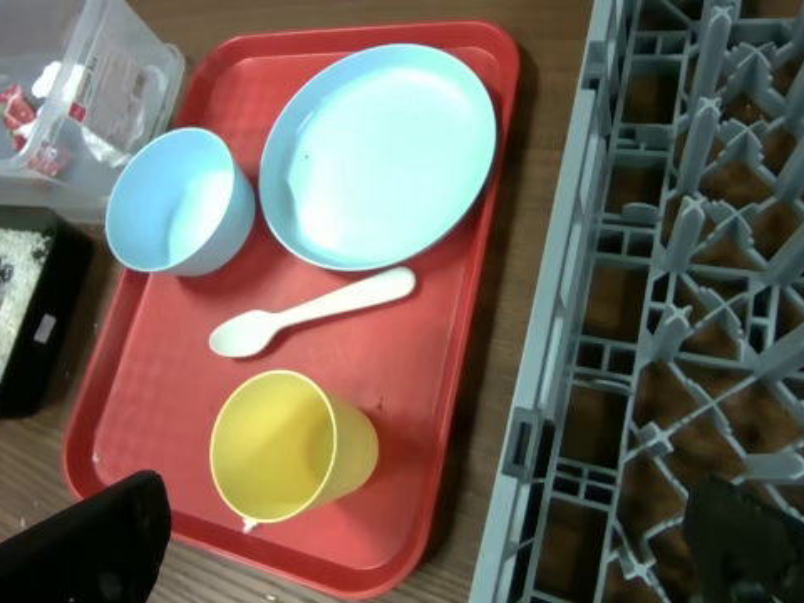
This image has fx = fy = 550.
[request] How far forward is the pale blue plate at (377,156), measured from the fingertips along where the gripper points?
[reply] 13.7 in
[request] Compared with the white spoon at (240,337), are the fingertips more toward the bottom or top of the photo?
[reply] Bottom
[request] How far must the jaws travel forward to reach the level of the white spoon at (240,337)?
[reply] 10.7 in
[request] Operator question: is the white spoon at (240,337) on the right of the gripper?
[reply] No
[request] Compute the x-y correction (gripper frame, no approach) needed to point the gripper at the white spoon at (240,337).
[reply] Left 5.4 in; down 4.6 in
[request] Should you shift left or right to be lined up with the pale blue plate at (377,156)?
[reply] Left
